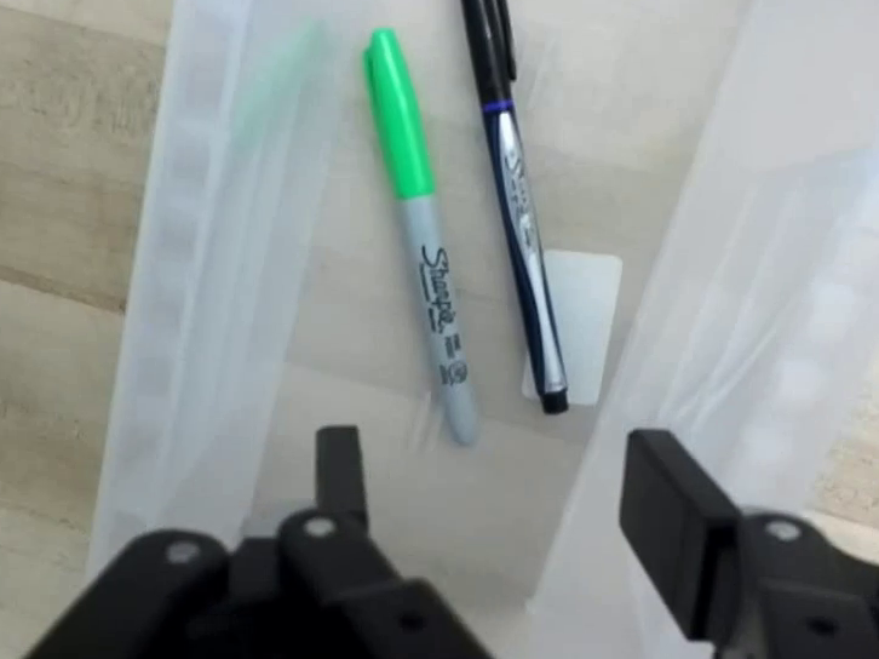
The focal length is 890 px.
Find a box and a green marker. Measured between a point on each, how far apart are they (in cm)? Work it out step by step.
Box: pixel (758, 90), depth ≈ 26.3 cm
Green marker: pixel (397, 116), depth ≈ 27.1 cm
Difference across the image ≈ 10.6 cm
Depth difference = 27.1 - 26.3 = 0.8 cm
Straight-line distance = sqrt(difference across the image^2 + depth difference^2) = sqrt(10.6^2 + 0.8^2) = 10.6 cm
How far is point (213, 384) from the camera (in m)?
0.315
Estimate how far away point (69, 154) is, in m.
0.305
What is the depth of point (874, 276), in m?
0.166
